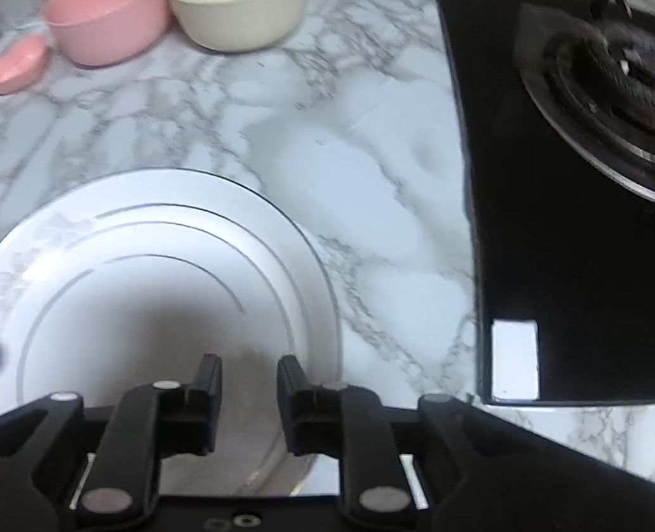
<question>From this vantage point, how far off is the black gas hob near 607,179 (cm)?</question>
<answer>26.5 centimetres</answer>
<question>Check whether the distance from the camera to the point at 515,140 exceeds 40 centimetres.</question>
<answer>no</answer>
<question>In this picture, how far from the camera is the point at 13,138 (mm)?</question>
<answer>311 millimetres</answer>
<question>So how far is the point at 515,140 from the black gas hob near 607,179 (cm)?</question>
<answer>6.8 centimetres</answer>
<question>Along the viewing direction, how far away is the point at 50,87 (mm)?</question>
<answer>340 millimetres</answer>
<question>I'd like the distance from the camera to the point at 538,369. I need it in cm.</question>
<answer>21.0 centimetres</answer>
